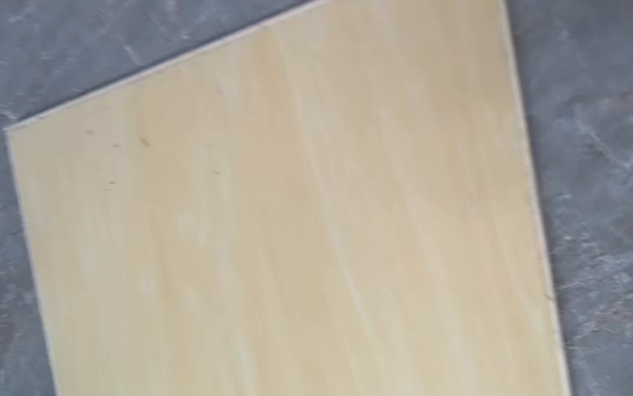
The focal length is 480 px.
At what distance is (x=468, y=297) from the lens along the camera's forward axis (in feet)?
0.67

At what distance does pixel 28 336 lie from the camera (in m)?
0.34

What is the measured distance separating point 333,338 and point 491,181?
104 millimetres

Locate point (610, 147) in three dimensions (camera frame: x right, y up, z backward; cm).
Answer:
(12.3, 2.0, -18.7)

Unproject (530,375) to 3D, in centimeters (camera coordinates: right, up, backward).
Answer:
(9.4, -7.2, -18.8)

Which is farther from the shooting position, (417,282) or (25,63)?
(25,63)

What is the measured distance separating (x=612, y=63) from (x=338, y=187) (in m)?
0.13

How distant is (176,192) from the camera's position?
11.09 inches

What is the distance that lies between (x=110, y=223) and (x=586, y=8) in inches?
10.55

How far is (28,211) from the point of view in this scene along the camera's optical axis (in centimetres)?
33.5

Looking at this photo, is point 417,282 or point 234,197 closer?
point 417,282

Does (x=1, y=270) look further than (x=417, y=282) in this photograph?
Yes

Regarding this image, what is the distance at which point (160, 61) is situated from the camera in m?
0.30

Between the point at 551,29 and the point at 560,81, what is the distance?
21mm

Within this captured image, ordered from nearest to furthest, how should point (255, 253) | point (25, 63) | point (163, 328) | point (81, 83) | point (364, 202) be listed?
point (364, 202) < point (255, 253) < point (163, 328) < point (81, 83) < point (25, 63)

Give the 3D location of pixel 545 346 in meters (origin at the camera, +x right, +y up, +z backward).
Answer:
(0.099, -0.059, -0.186)

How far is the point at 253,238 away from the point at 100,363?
0.13 meters

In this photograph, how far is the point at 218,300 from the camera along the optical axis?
0.871ft

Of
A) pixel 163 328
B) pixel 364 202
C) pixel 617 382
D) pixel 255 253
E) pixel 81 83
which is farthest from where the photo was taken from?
pixel 81 83

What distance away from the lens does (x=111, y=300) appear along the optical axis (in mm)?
300

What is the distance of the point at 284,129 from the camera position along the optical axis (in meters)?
0.25

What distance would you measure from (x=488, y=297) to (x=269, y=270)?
113 mm

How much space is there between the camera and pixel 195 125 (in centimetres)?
27.8
